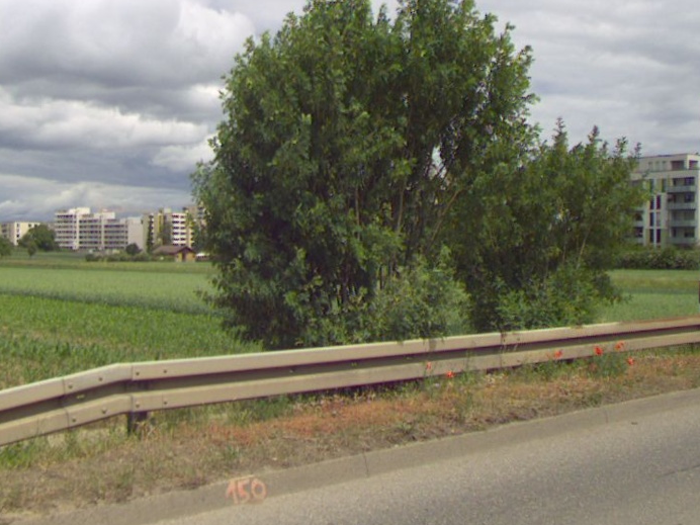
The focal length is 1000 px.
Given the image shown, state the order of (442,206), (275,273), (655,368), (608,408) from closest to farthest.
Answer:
(275,273) < (608,408) < (442,206) < (655,368)

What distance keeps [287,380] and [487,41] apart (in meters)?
3.30

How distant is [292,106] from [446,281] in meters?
2.06

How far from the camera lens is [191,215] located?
8.29 m

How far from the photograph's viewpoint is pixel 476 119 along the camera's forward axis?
8961 mm

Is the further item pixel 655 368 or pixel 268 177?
pixel 655 368

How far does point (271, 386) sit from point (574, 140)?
18.0 feet

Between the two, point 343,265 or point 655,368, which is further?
point 655,368

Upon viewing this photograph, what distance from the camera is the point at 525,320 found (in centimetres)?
1037

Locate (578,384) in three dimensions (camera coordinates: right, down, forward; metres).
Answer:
(1.96, 1.02, 9.17)

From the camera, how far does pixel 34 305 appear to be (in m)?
40.2

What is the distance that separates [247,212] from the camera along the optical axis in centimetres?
811

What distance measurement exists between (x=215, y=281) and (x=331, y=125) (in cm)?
153

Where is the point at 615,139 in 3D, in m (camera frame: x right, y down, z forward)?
(2.69, -1.23, 10.76)

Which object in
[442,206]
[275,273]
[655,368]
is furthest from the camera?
[655,368]

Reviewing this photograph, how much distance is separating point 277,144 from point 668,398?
4230 mm

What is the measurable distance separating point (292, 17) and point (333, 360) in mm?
2618

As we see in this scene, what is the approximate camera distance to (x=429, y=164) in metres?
9.46

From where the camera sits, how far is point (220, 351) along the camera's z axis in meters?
6.75

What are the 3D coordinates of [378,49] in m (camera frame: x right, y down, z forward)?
(0.22, -1.65, 8.12)

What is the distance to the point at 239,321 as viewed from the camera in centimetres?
868

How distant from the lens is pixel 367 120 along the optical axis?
9.12 metres
